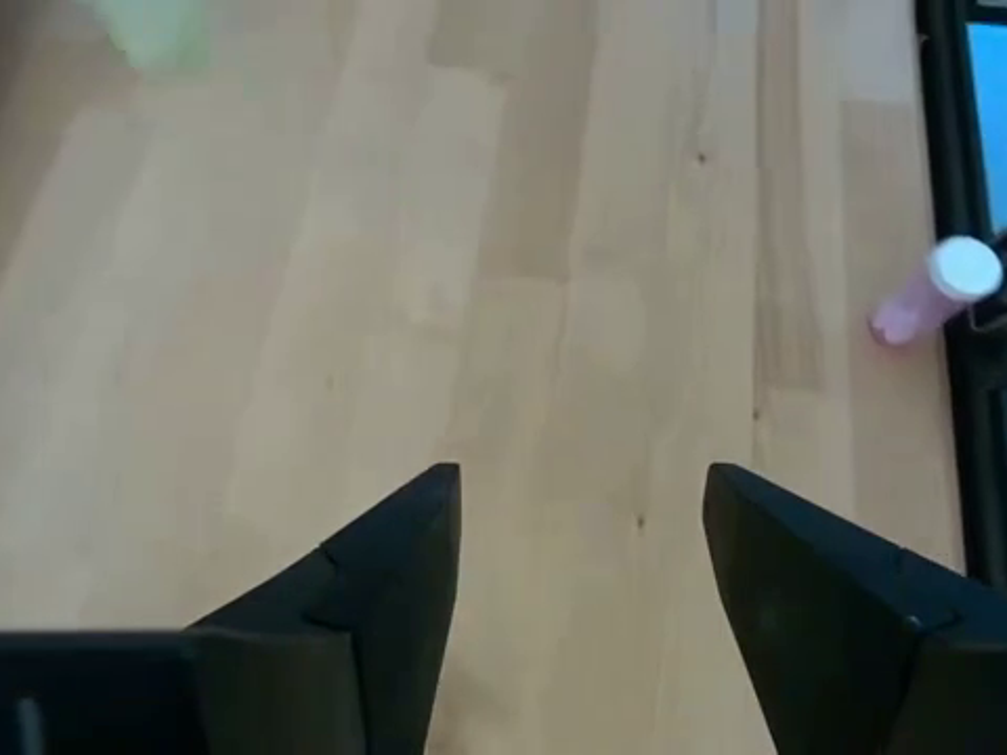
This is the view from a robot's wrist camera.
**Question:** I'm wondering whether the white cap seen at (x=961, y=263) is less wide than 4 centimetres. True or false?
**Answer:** true

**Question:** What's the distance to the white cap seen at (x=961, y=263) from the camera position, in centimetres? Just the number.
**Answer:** 27.9

